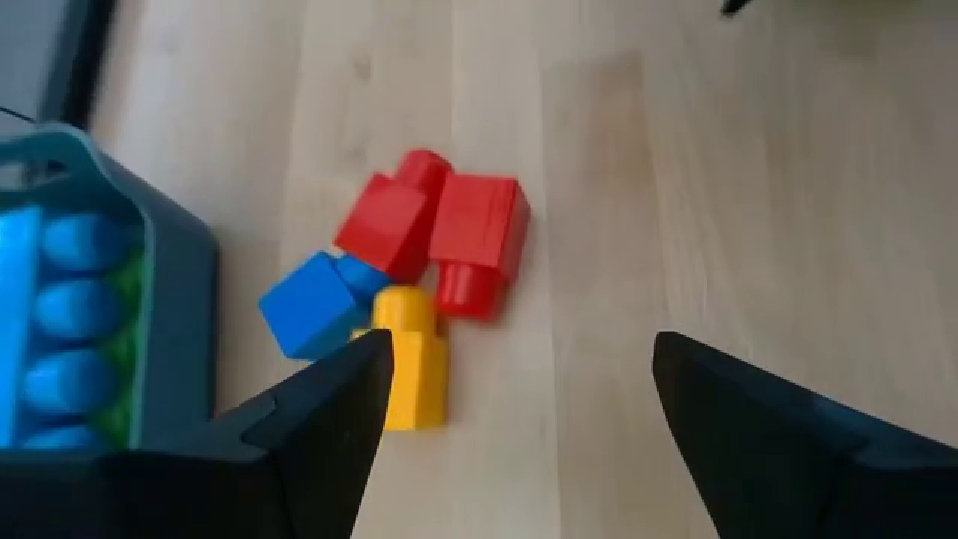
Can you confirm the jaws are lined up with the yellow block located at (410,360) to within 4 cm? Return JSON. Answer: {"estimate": false}
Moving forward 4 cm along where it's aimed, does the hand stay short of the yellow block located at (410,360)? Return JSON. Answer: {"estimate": true}
